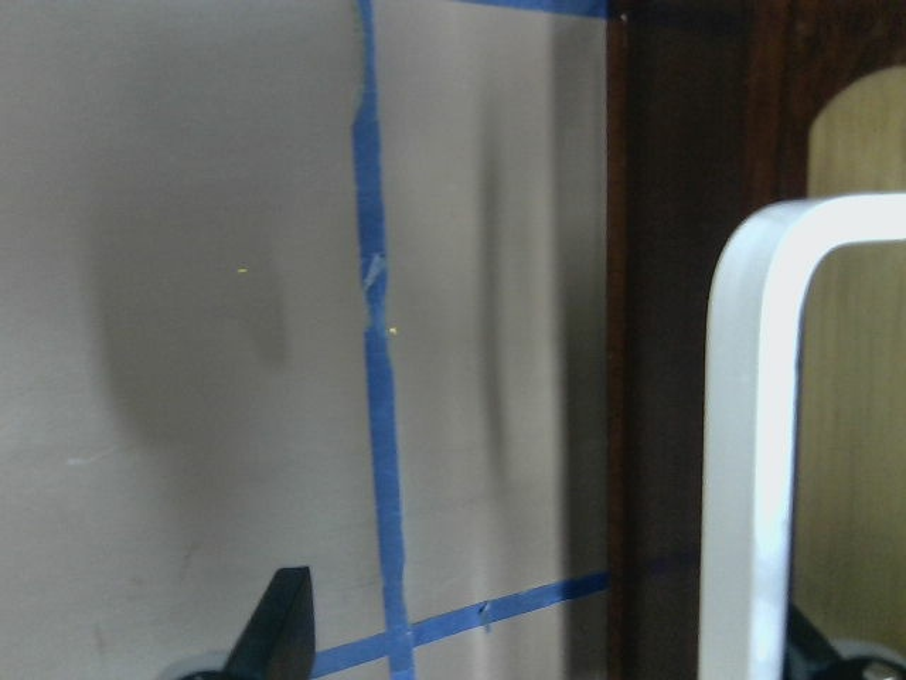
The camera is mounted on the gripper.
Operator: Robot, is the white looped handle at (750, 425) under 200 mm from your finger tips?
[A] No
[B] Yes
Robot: [B] Yes
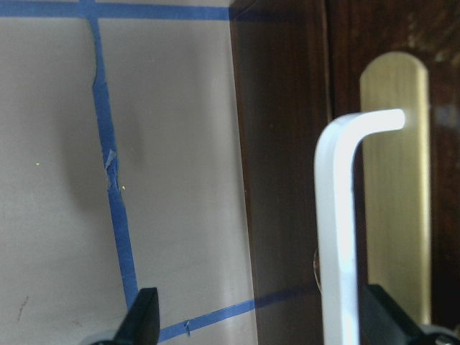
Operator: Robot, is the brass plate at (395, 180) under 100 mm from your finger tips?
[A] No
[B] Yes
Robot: [B] Yes
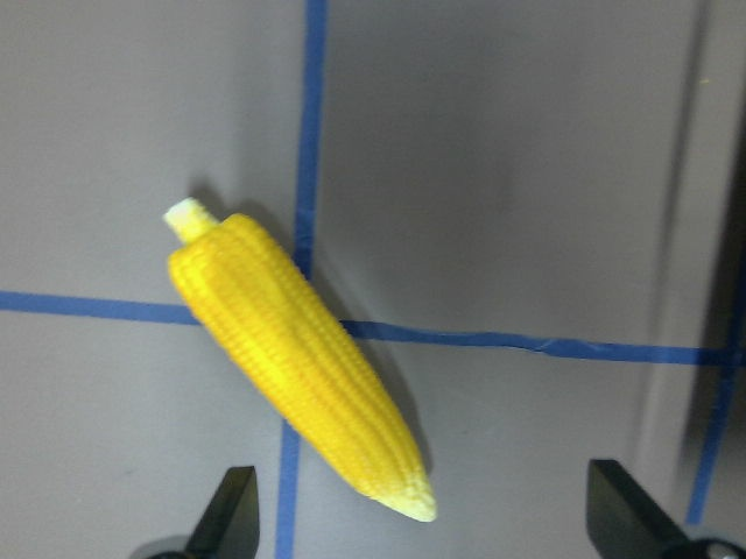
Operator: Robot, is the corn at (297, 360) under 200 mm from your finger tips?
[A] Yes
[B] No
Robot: [A] Yes
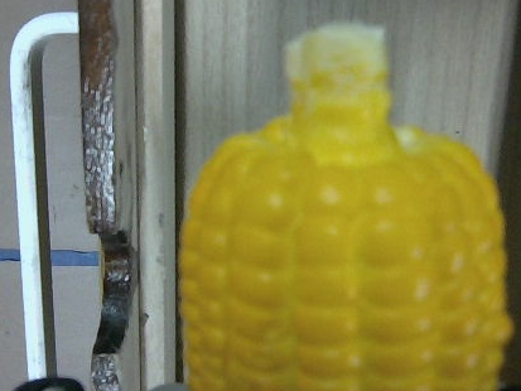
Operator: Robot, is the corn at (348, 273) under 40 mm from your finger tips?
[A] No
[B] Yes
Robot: [A] No
